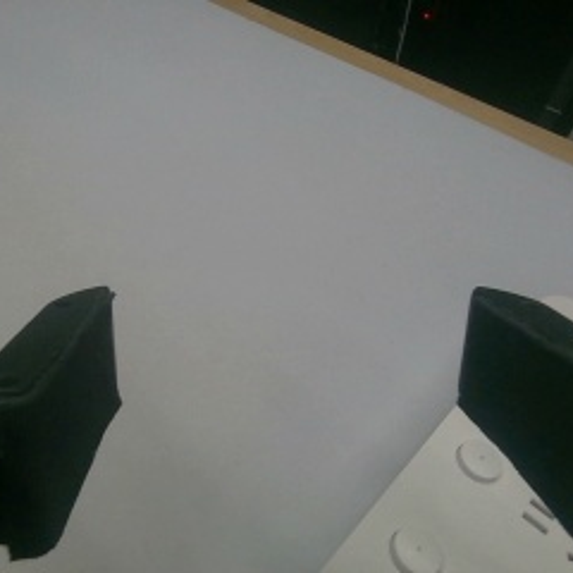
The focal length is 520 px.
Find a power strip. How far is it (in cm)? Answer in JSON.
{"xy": [457, 519], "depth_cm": 15.5}
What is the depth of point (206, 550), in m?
0.170
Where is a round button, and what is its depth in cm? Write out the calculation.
Pixel: (478, 459)
Endpoints: (478, 440), (478, 481)
Apparent span = 481 − 440 = 41 px
Actual span ≈ 1.4 cm
Depth = focal length × actual span ÷ apparent span = 520 × 1.4 ÷ 41 = 17.8 cm
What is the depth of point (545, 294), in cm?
28.6
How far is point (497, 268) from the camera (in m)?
0.297
